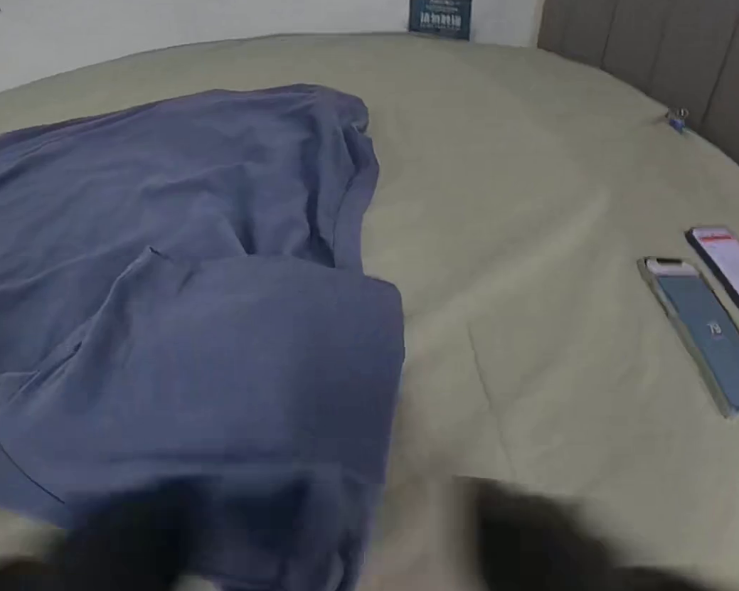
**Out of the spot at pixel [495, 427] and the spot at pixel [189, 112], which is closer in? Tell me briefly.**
The spot at pixel [495, 427], by the look of it.

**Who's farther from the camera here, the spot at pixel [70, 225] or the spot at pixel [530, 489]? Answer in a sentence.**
The spot at pixel [70, 225], it's more distant.

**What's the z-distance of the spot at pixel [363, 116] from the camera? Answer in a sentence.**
It's about 36.9 cm away.

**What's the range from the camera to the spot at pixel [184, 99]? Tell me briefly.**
Estimated at 39.6 cm.

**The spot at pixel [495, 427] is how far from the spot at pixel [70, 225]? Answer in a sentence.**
My estimate is 33.0 cm.

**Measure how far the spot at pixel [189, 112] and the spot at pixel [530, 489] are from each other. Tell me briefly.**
44.3 cm

